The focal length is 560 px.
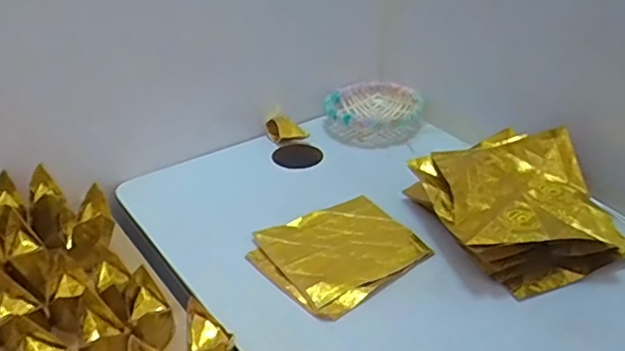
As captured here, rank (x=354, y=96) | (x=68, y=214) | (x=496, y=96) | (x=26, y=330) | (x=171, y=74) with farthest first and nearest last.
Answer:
(x=171, y=74) → (x=354, y=96) → (x=496, y=96) → (x=68, y=214) → (x=26, y=330)

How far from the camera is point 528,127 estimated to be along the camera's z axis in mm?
592

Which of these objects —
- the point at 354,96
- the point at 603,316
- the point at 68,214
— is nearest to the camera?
the point at 603,316

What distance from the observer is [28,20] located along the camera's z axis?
920mm

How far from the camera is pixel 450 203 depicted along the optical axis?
0.511m

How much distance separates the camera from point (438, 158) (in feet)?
1.848

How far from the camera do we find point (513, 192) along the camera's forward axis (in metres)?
0.514

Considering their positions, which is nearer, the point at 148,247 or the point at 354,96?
the point at 148,247

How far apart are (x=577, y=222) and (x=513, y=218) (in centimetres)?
6.1

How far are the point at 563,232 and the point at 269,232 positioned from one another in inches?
10.23

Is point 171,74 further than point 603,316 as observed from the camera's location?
Yes

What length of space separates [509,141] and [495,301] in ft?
0.609

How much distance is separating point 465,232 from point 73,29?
75.2 centimetres

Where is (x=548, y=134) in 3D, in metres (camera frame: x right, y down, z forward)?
(0.228, -0.039, 0.535)

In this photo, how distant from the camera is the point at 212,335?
16.62 inches

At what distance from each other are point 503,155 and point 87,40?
2.307 ft

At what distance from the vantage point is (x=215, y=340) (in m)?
0.420

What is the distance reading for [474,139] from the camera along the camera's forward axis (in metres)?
0.717

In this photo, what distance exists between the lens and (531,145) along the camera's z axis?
553 mm

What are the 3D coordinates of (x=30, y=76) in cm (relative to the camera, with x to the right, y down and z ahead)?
(-47.5, -16.6, 95.9)

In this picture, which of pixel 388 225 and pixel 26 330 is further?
pixel 388 225

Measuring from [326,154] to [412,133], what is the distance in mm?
113

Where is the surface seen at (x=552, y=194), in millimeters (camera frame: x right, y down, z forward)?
(222, 17, 512)
